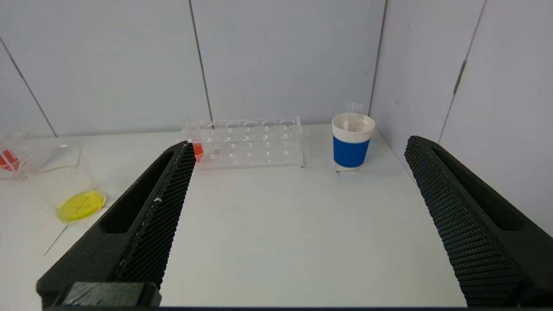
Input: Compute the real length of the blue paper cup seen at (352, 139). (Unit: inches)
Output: 4.2 inches
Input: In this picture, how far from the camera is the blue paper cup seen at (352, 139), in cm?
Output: 49.0 centimetres
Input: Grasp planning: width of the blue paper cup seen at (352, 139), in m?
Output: 0.064 metres
